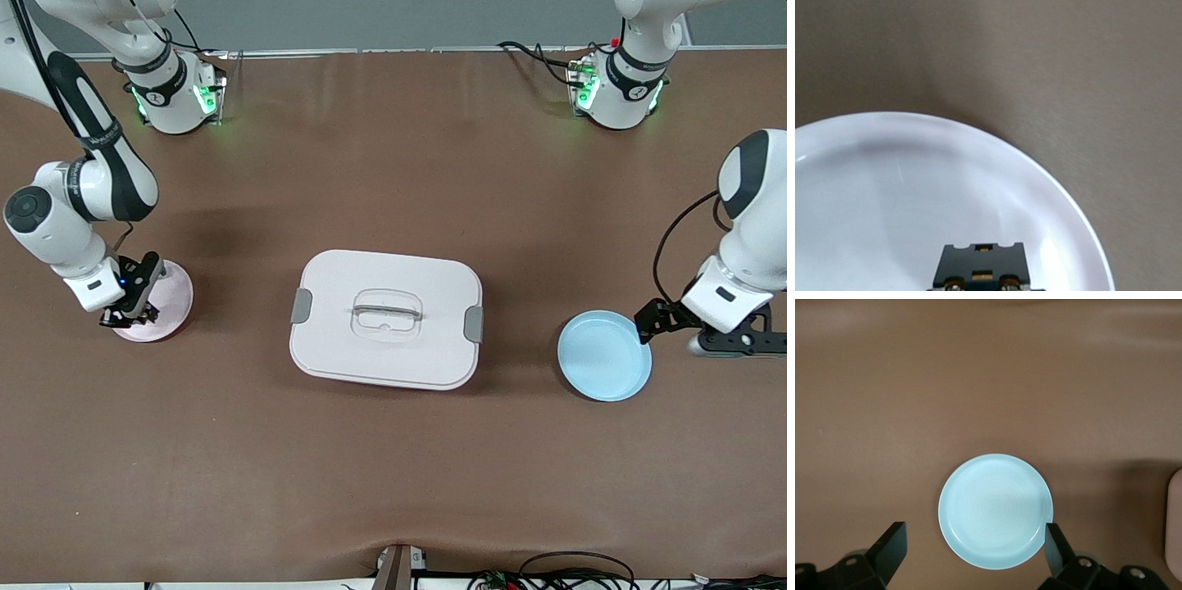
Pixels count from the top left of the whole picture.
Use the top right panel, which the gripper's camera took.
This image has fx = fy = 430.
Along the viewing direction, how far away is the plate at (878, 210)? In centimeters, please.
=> around 18.2cm
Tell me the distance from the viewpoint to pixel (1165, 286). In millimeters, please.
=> around 195mm
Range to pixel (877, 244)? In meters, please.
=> around 0.183m
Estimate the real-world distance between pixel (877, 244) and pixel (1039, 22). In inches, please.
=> around 4.6in
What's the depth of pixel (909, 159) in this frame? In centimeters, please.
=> around 17.9cm
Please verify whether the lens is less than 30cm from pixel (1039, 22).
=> yep
